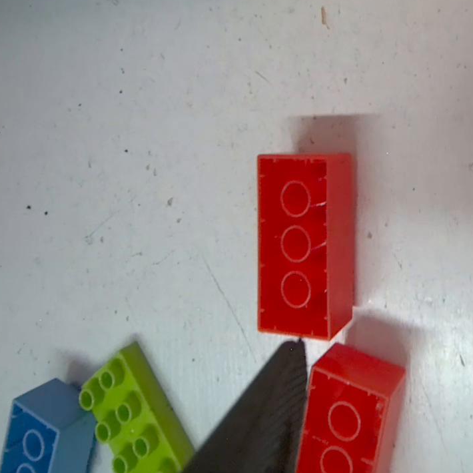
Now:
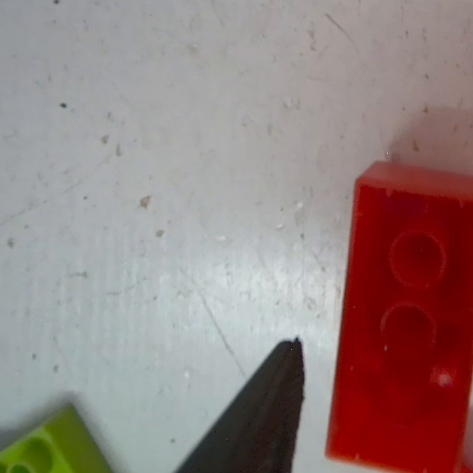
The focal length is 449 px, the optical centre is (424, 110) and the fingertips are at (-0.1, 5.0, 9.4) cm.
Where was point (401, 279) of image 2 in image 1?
[288, 213]
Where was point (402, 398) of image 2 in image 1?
[296, 288]
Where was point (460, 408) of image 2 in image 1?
[328, 289]
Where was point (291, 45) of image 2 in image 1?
[239, 93]
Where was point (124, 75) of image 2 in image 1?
[155, 127]
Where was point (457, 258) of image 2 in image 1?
[316, 195]
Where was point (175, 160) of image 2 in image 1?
[184, 173]
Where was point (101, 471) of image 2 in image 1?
[153, 383]
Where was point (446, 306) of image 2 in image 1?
[314, 225]
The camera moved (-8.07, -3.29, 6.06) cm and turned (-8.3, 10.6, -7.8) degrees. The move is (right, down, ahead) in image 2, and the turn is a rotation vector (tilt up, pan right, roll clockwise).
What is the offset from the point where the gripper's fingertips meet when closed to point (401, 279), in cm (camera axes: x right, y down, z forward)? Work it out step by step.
Same point in image 1: (288, 213)
Lens distortion: small
Corrected for the turn = (288, 213) rotated by (8.3, -10.6, 7.8) degrees = (185, 125)
Shift in x = 185 - 401 = -216 px
Pixels from centre = 185 - 424 = -239 px
Depth = (focal length · move right - pixels from centre · move ahead) / shift = (449 · (-8.07) - (-239) · 6.06) / (-216) = (-3623.43 - (-1448.34)) / (-216) = -2175.09 / (-216) = 10.1 cm
Right of the camera ≈ -0.5 cm
Down from the camera ≈ 3.5 cm
Offset = (right, down, depth) - fingertips = (-0.5, 3.5, 10.1) - (-0.1, 5.0, 9.4) = (-0.4, -1.5, 0.7) cm
Would closing now pinch that exact spot? maybe
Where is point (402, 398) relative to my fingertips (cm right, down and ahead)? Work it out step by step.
Same point in image 1: (296, 288)
Lens distortion: small
Corrected for the turn = (296, 288) rotated by (8.3, -10.6, 7.8) degrees = (188, 202)
Shift in x = 188 - 402 = -214 px
Pixels from centre = 188 - 424 = -236 px
Depth = (focal length · move right - pixels from centre · move ahead) / shift = (449 · (-8.07) - (-236) · 6.06) / (-214) = (-3623.43 - (-1430.16)) / (-214) = -2193.27 / (-214) = 10.2 cm
Right of the camera ≈ -0.5 cm
Down from the camera ≈ 6.1 cm
Offset = (right, down, depth) - fingertips = (-0.5, 6.1, 10.2) - (-0.1, 5.0, 9.4) = (-0.4, 1.1, 0.8) cm
Would closing now pinch that exact spot? maybe
